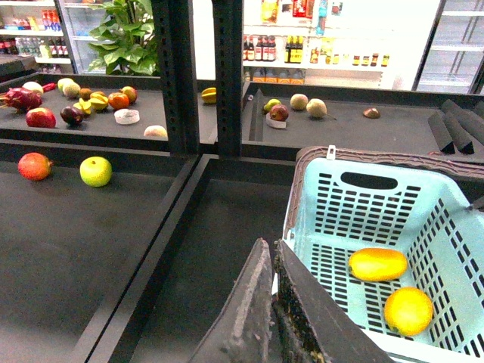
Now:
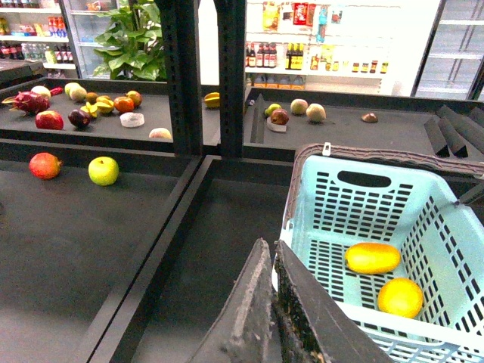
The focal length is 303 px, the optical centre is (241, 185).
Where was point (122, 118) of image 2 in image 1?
[117, 115]
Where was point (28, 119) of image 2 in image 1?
[19, 117]
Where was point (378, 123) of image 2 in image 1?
[380, 119]
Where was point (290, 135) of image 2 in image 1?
[290, 132]
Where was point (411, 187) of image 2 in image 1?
[419, 189]
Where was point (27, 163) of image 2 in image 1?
[16, 164]
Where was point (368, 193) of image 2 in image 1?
[373, 196]
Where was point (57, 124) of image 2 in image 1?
[48, 122]
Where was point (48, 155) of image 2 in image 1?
[38, 155]
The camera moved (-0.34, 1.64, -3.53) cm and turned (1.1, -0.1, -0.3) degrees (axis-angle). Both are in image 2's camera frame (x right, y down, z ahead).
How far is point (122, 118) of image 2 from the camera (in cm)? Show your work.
Same point in image 1: (117, 115)
Lens distortion: small
With the camera's turn undone = (117, 115) rotated by (-1.1, 0.1, 0.3) degrees = (118, 121)
Shift in x = 118 - 122 = -4 px, too small to triangulate
Depth ~ 131.6 cm
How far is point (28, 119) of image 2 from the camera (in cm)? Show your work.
Same point in image 1: (19, 117)
Lens distortion: small
With the camera's turn undone = (19, 117) rotated by (-1.1, 0.1, 0.3) degrees = (21, 122)
Shift in x = 21 - 28 = -7 px, too small to triangulate
Depth ~ 134.3 cm
